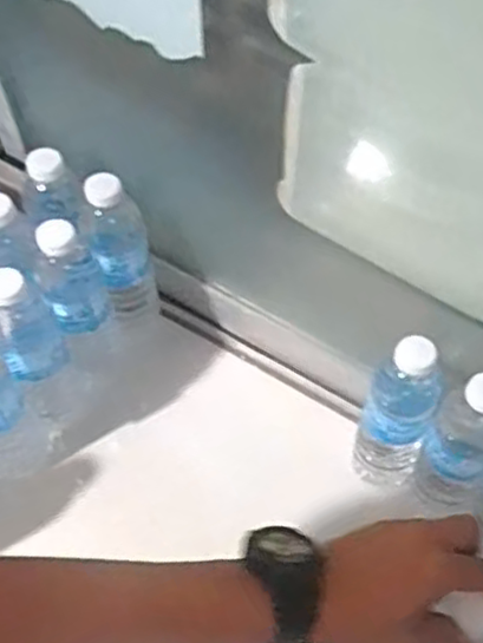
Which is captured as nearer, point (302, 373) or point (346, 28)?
point (346, 28)

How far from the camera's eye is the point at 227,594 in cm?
45.0

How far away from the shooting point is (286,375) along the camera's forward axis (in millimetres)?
831

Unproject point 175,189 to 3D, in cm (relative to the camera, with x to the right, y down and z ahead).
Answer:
(-6.2, -12.4, 78.5)

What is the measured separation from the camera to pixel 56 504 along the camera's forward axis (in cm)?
77.7

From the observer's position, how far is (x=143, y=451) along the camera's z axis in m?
0.798

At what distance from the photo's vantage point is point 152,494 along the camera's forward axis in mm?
785

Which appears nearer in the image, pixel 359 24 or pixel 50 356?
pixel 359 24

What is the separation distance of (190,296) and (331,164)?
28.0 cm

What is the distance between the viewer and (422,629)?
0.488m

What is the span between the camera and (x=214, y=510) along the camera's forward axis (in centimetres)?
78.1

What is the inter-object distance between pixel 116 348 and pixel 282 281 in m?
0.196

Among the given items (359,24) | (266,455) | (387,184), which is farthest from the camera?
(266,455)

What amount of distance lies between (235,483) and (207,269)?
218 millimetres

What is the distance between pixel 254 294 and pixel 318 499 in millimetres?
218

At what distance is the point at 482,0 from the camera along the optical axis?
0.439 metres

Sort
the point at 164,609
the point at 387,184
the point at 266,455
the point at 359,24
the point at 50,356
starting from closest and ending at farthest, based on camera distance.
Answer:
the point at 164,609
the point at 359,24
the point at 387,184
the point at 50,356
the point at 266,455

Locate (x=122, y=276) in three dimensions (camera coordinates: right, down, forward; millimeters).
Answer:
(-112, -40, 768)

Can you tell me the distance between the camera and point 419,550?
472mm

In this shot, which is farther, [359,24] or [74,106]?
[74,106]

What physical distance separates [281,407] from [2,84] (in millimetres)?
399

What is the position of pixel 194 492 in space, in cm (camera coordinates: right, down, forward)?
(-4.7, 17.2, 78.7)

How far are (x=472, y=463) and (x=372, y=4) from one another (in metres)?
0.363
